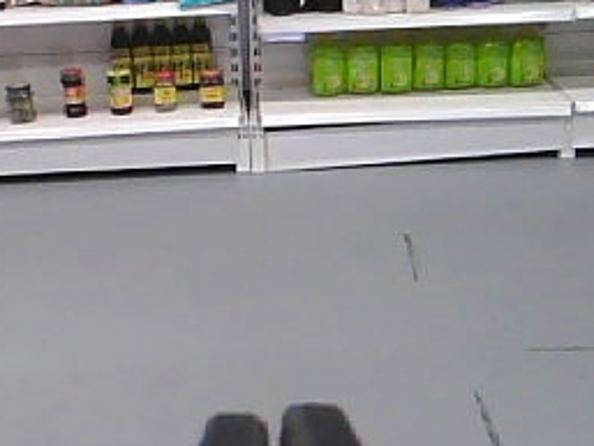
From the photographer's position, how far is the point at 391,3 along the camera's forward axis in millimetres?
3246

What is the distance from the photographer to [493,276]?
8.411 feet

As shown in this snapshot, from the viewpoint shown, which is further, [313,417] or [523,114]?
[523,114]

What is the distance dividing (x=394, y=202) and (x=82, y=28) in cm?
117.0

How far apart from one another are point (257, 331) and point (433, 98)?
4.331ft

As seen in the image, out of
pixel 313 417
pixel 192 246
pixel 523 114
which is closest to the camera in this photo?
pixel 313 417

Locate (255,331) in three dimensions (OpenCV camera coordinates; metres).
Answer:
(-0.086, 0.222, 2.326)

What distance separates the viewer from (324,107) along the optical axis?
336.8 centimetres

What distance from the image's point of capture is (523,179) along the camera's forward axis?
3.161 meters

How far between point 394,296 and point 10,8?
4.879 feet

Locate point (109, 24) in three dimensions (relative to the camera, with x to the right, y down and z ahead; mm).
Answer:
(-580, -614, 3508)

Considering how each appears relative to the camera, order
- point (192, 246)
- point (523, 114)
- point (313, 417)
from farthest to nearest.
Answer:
1. point (523, 114)
2. point (192, 246)
3. point (313, 417)

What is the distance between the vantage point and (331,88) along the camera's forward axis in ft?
11.299

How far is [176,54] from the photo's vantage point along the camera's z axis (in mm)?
3430

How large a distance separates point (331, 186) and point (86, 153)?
71.4 cm

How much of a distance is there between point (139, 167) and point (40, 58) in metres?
0.548

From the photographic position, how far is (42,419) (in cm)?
202.0

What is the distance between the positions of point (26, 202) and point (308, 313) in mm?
1069

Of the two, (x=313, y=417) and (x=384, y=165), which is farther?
(x=384, y=165)

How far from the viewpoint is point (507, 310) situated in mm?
2391

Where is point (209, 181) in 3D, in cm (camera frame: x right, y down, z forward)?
(-25.1, -11.8, 323.7)

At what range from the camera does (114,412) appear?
204.1 centimetres
